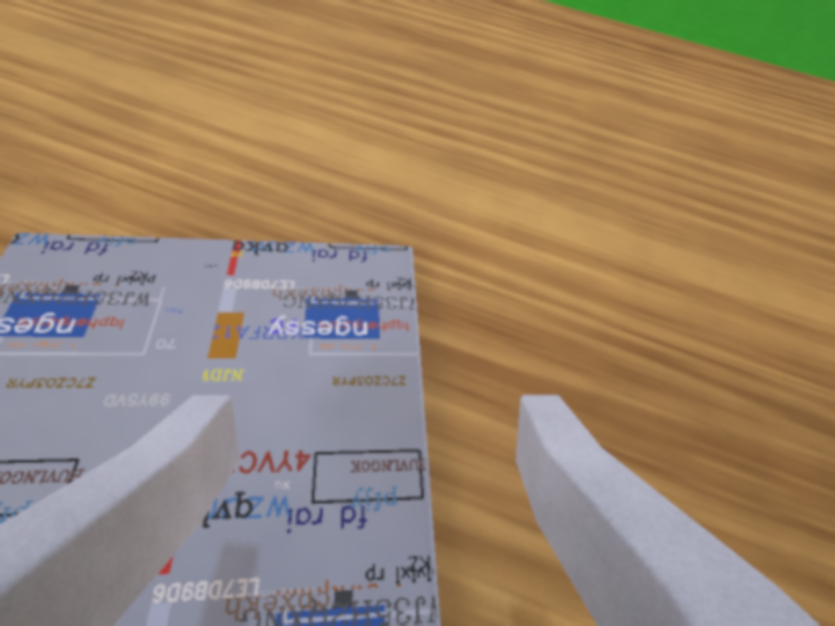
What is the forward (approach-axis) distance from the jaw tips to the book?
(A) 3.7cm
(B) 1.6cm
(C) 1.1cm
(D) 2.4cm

A

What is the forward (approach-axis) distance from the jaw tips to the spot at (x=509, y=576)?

0.9cm.

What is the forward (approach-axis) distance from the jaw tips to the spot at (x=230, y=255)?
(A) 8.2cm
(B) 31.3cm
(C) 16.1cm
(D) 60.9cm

A

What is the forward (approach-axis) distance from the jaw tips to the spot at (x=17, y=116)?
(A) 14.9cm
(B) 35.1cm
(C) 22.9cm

A

